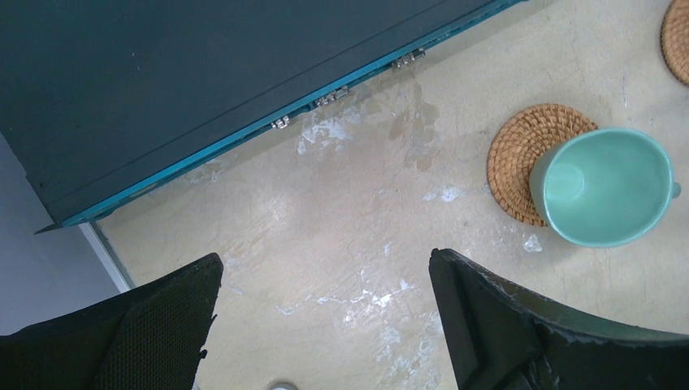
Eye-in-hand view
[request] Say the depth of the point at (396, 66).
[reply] Around 271 millimetres.
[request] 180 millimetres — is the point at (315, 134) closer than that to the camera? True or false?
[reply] False.
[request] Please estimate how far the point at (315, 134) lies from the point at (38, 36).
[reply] Around 207 millimetres.
